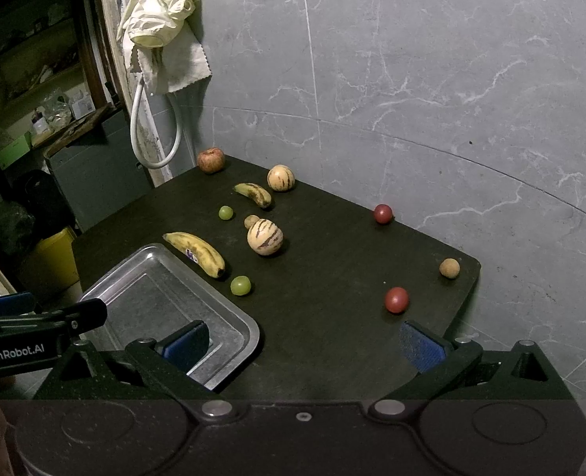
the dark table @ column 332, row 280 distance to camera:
40 cm
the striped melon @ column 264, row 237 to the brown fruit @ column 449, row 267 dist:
26 cm
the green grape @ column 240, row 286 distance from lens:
39 cm
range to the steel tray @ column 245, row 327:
34 cm
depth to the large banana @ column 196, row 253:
43 cm
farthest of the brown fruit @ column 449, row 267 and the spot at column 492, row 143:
the brown fruit @ column 449, row 267
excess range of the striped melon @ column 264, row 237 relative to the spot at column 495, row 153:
12 cm
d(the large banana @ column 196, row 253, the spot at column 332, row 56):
37 cm
